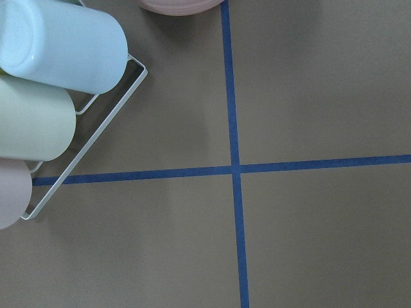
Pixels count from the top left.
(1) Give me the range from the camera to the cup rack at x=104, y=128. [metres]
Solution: The cup rack at x=104, y=128 sits about 0.358 metres away.
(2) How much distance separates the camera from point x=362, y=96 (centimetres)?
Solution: Looks like 35.8 centimetres.
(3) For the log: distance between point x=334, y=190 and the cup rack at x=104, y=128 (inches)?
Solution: It's about 11.2 inches.
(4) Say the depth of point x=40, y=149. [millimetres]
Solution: Looks like 252 millimetres.
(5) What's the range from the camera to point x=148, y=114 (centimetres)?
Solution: Roughly 36.1 centimetres from the viewpoint.
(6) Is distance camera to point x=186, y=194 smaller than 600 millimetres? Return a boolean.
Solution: True
